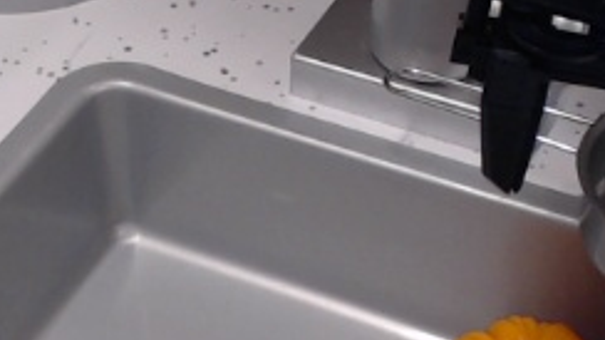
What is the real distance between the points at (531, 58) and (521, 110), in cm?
1.7
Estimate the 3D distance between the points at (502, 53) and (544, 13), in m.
0.025
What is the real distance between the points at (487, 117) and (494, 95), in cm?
1.0
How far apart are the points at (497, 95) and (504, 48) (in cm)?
1.4
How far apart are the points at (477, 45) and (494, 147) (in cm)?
3.1
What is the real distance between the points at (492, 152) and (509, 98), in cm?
2.2
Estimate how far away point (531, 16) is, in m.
0.404
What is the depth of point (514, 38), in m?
0.403
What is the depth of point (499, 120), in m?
0.416
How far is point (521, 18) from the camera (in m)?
0.403
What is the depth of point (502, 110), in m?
0.413
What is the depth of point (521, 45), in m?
0.401
